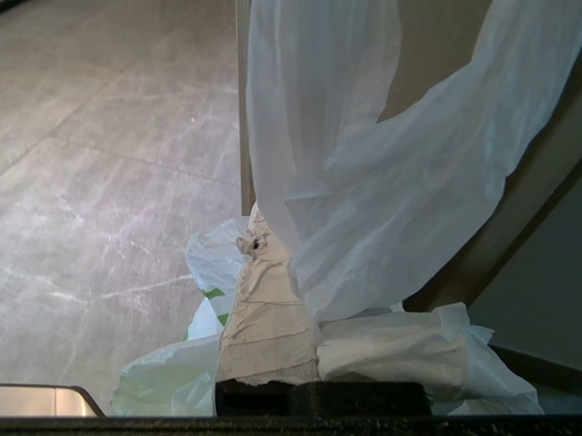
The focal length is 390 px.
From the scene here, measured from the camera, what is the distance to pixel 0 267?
0.84m

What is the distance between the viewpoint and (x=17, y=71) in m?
1.38

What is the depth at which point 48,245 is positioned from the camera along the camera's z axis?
2.928ft

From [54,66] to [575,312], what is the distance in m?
1.72

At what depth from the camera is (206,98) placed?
1.35m

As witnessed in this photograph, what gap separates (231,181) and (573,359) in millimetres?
842

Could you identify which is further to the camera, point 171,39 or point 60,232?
point 171,39

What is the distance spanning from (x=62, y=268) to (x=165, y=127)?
0.57 m

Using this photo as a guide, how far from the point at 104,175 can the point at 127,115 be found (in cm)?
28.9

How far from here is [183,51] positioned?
1574mm

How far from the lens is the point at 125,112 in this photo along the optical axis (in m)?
1.26

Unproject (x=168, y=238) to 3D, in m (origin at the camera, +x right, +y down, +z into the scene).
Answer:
(-0.302, 0.049, 0.938)

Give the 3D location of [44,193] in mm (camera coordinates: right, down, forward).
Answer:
(-661, -66, 999)

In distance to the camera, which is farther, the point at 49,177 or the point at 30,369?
the point at 49,177

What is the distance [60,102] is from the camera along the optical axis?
4.188 feet

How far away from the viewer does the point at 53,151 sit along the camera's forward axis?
111.1 centimetres

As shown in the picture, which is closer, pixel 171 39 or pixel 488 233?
pixel 488 233
